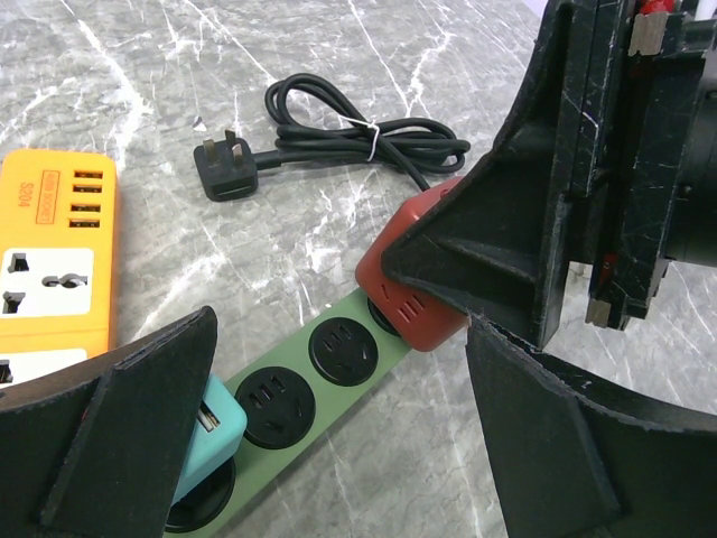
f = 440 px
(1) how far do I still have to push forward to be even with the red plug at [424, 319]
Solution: Approx. 0.030 m.
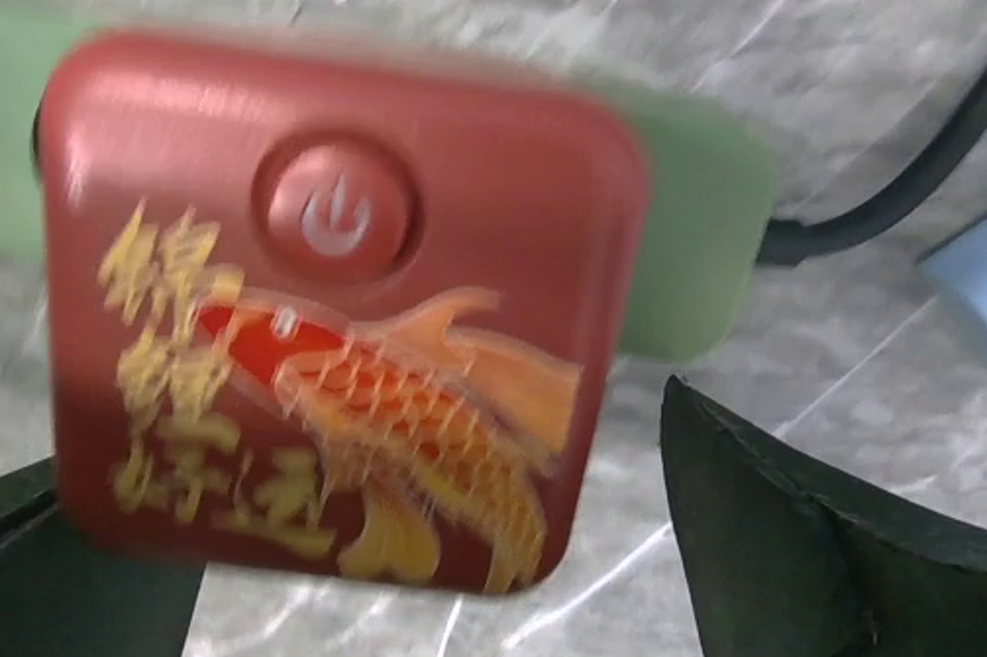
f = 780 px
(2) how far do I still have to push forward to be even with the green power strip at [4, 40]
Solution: Approx. 0.035 m.
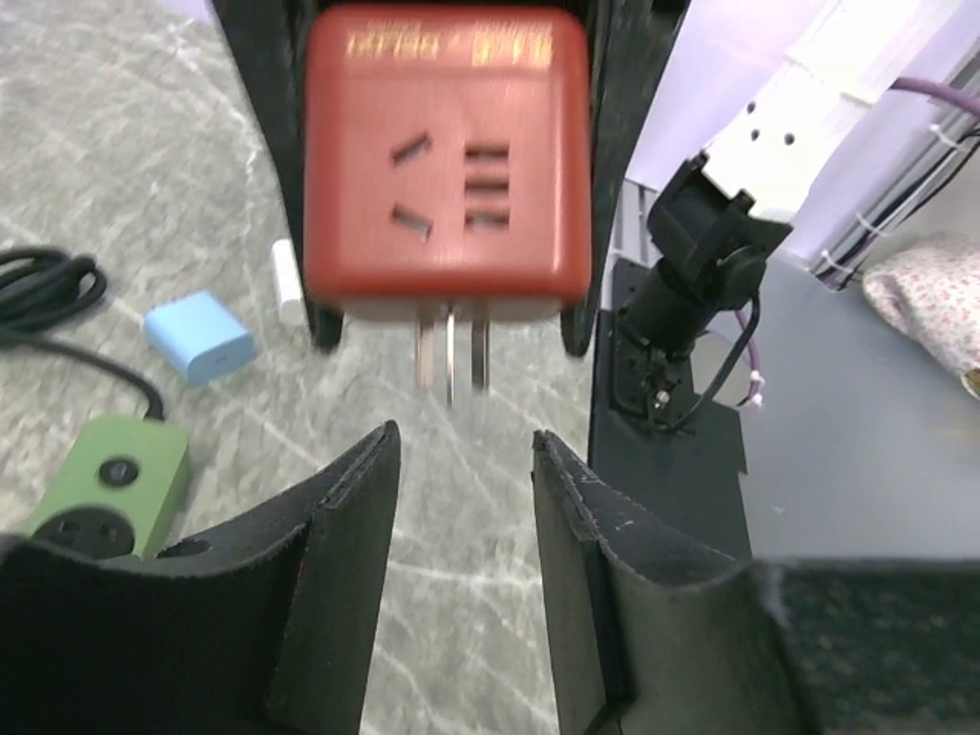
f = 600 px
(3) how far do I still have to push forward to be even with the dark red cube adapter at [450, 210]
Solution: Approx. 0.013 m.
